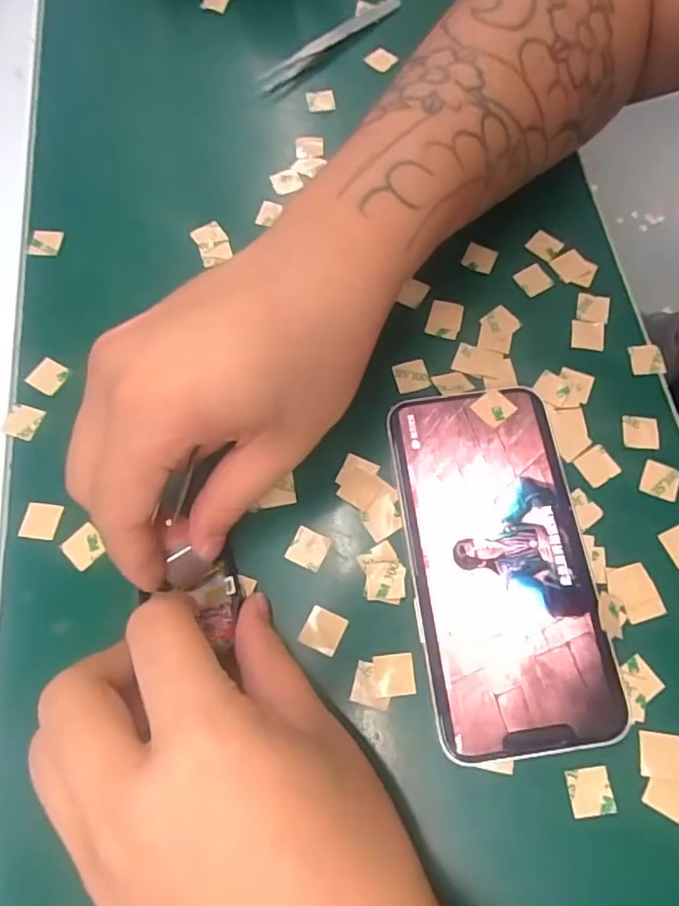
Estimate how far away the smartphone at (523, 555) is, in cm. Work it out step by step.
Edge pixels: (472, 393), (537, 756)
Actual span parallel to the image plane ≈ 15.0 cm
Span in the image = sqrt((537 - 472)^2 + (756 - 393)^2) = 369 px
Focal length ≈ 580 px
Depth = focal length * actual span / span in the image = 580 * 15.0 / 369 = 23.6 cm
